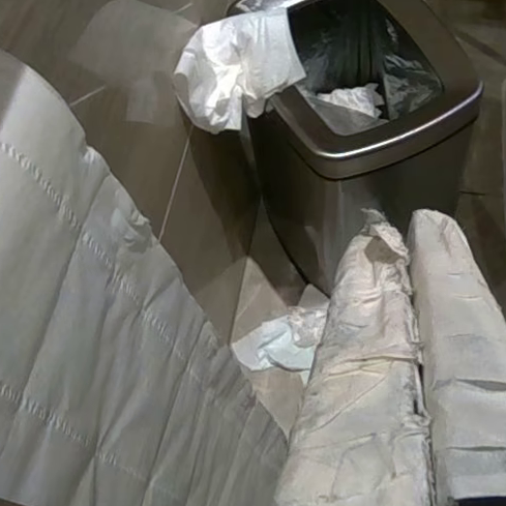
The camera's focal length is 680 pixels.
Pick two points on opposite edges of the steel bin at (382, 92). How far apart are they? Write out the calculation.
Real span ≈ 21.9 cm
Endpoints: (254, 160), (464, 50)
Span in pixels = √((464 − 254)² + (160 − 50)²) = 237 px
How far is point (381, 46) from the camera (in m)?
0.678
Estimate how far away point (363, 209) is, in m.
0.623
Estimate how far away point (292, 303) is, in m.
0.810
